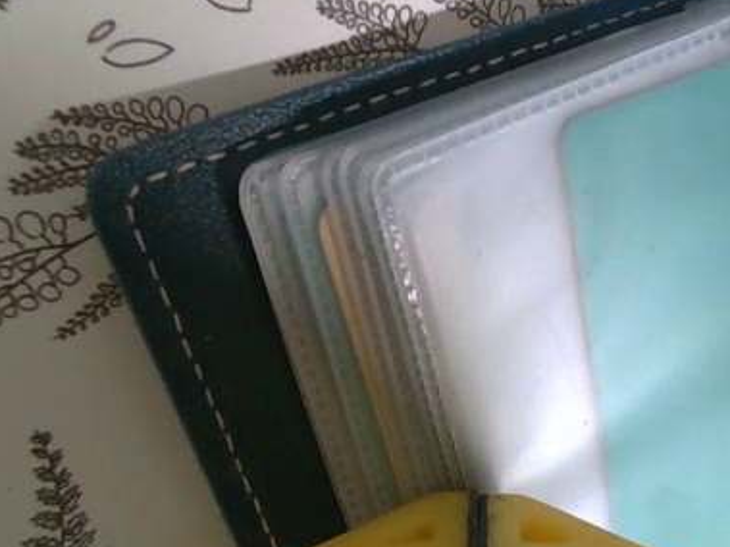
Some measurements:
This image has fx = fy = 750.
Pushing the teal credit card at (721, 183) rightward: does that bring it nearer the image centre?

no

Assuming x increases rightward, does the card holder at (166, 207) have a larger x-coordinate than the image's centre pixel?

no

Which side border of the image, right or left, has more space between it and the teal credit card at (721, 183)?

left

